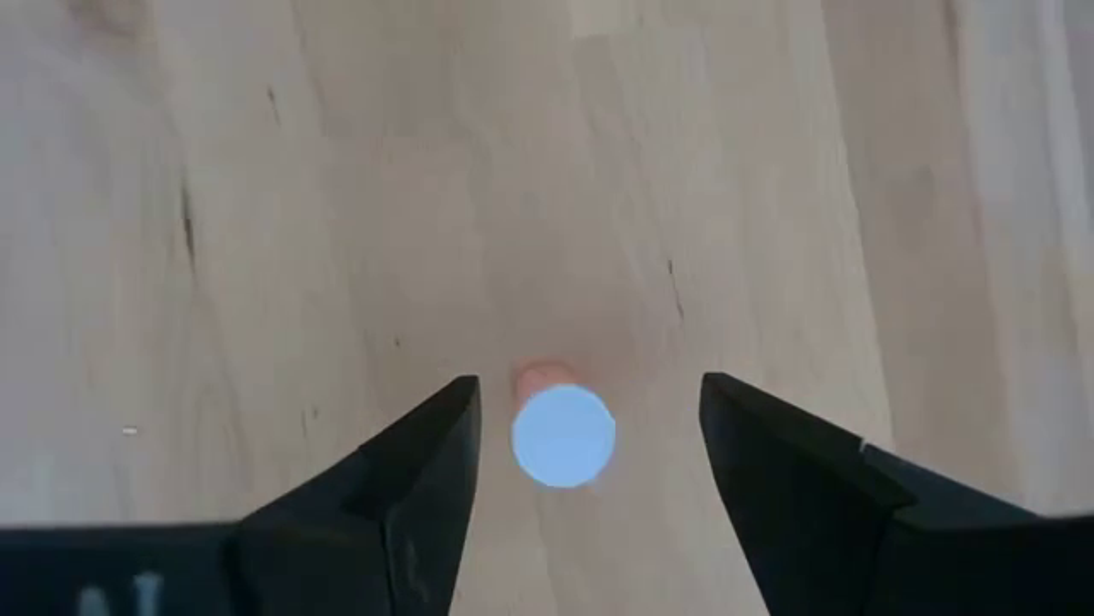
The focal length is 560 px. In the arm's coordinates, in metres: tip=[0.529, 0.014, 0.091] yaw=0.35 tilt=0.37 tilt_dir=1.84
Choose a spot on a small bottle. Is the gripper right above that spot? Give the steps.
Small bottle: pixel (564, 425)
Going straight down, the gripper lands at: (569, 360)
Gap right in the image ≈ -0.005 m
Gap up in the image ≈ -0.012 m
Image right, in the arm's axes = (cos(yaw), sin(yaw)) = (cos(0.35), sin(0.35)) = (0.939, 0.343)
Image up, in the arm's axes = (-sin(yaw), cos(yaw)) = (-0.343, 0.939)
Move = gap right × image right + gap up × image up = -0.005 × (0.939, 0.343) + (-0.012) × (-0.343, 0.939) = (-0.001, -0.013) m
Target = tip + move = (0.529, 0.014) + (-0.001, -0.013) = (0.528, 0.001) m
Distance to move = √((-0.001)² + (-0.013)²) = 0.013 m
Lined up (within 0.02 m)? 0.013 < 0.02, so yes
